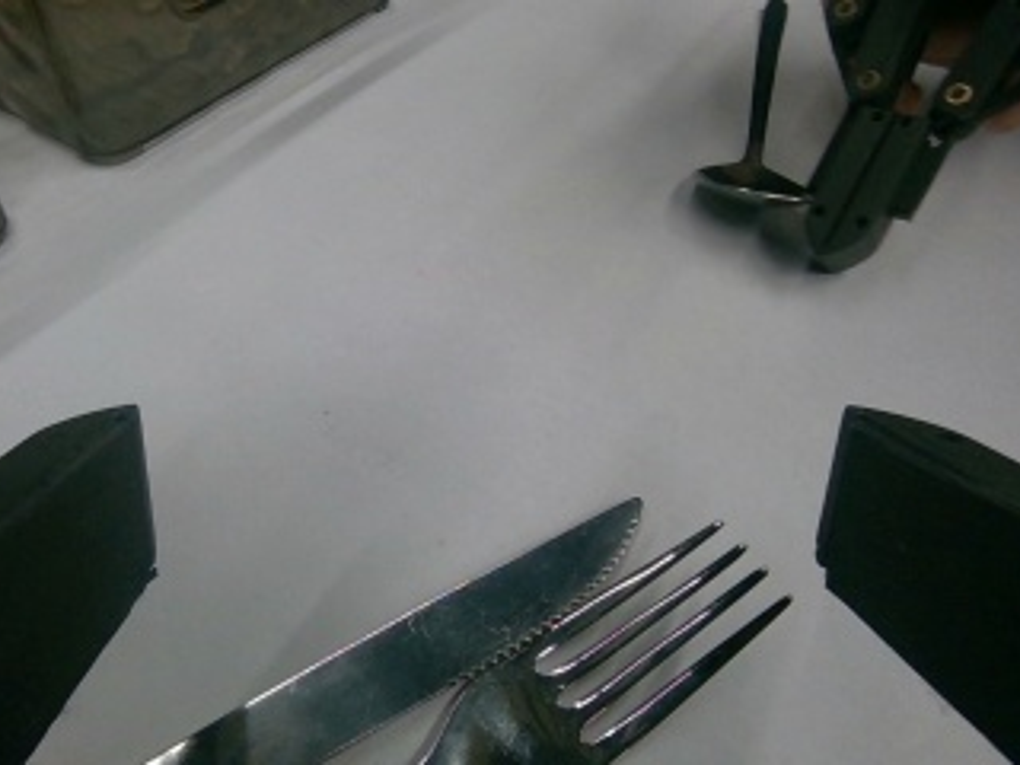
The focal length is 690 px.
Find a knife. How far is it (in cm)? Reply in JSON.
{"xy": [482, 619], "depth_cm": 12.8}
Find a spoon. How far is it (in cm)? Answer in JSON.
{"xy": [741, 180], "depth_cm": 20.8}
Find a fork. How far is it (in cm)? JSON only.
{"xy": [521, 721], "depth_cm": 11.8}
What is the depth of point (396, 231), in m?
0.196
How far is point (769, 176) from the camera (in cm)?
20.8
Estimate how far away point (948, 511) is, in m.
0.068
